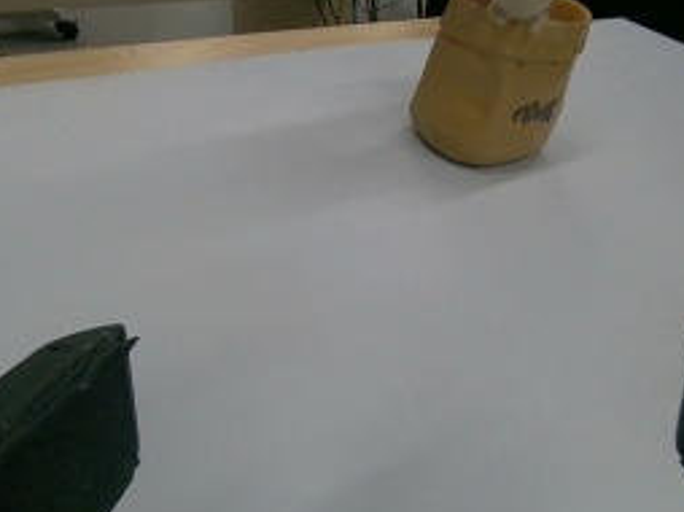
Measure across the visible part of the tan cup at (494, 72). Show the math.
True size ≈ 7.5 cm
Edges: (432, 50), (564, 97)
Size in the image = √((564 − 432)² + (97 − 50)²) = 140 px
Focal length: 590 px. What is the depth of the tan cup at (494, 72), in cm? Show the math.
Distance = focal length × true size ÷ size in the image = 590 × 7.5 ÷ 140 = 31.6 cm
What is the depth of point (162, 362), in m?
0.195
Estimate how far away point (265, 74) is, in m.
0.382
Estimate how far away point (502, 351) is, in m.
0.222
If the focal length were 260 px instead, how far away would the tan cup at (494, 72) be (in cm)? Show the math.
Distance = focal length × true size ÷ size in the image = 260 × 7.5 ÷ 140 = 13.9 cm
